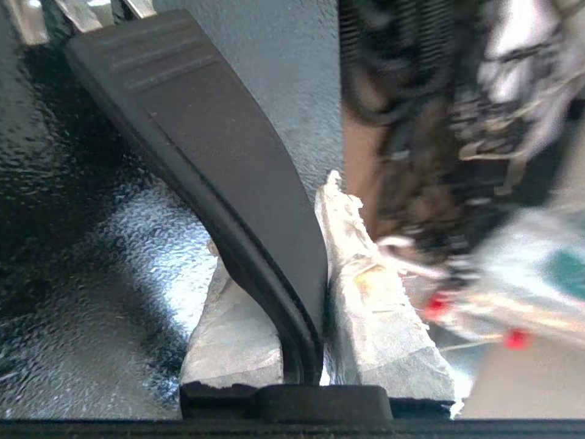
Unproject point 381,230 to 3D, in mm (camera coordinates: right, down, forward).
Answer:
(172, 21, 784)

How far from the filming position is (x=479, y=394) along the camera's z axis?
801 mm

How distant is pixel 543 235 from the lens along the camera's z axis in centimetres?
67.2

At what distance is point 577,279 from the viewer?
0.620 m

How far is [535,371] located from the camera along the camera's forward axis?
761 mm

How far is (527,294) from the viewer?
2.092 feet

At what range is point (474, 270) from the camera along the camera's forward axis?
0.679 m

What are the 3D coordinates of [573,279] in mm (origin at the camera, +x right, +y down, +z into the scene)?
(422, 91, 622)

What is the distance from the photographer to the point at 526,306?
63.7 cm

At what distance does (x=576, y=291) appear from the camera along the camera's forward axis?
2.029ft

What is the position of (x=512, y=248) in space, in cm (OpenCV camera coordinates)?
(36.4, 4.8, 68.1)

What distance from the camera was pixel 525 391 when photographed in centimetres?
75.8
